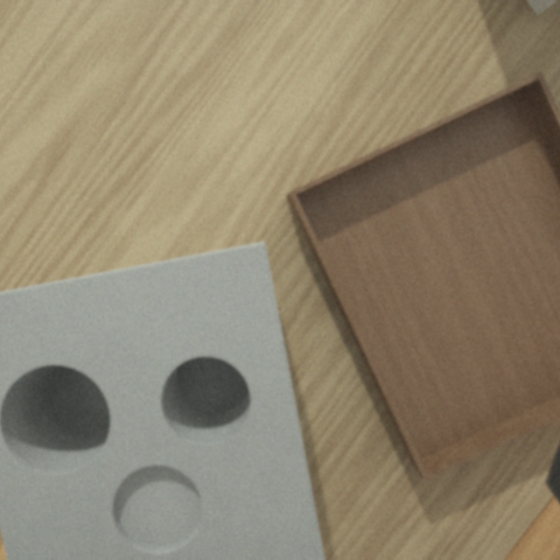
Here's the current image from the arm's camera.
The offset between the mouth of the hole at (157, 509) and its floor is 3 millimeters.
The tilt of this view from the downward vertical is 4°.
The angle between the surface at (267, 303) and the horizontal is 0°.
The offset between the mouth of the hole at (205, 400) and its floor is 27 millimeters.
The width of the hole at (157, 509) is 24 millimeters.
